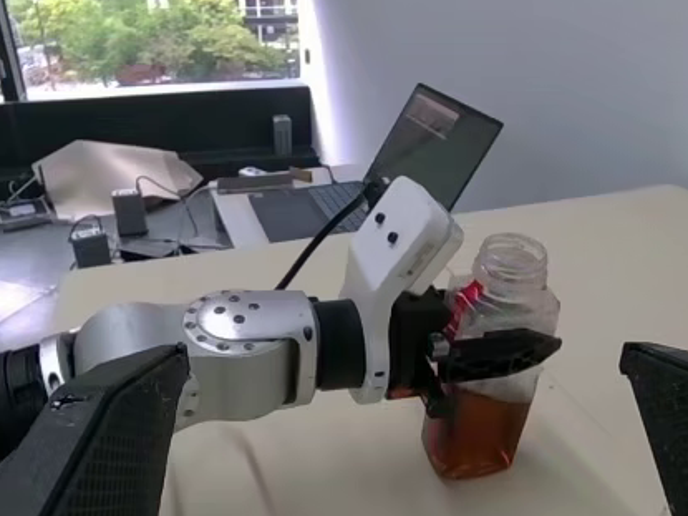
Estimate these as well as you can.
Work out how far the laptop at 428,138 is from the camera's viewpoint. roughly 992 millimeters
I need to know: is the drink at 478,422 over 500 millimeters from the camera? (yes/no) no
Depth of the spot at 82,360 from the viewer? roughly 289 millimeters
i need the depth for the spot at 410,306 roughly 322 millimeters
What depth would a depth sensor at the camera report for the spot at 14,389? roughly 278 millimeters
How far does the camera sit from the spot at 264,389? roughly 307 millimeters
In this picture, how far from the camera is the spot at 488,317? roughly 328 millimeters
